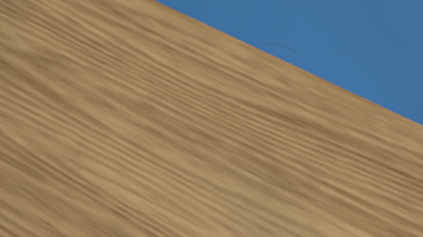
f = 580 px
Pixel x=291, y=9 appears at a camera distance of 28.0 cm.
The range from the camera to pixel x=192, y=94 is 25.4 cm.
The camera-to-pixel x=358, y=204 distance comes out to 23.6 cm.
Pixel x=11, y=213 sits 22.4 cm from the camera.
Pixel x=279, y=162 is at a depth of 24.2 cm.
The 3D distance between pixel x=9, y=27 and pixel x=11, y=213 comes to 9.0 cm.
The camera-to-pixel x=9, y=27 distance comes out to 26.4 cm.
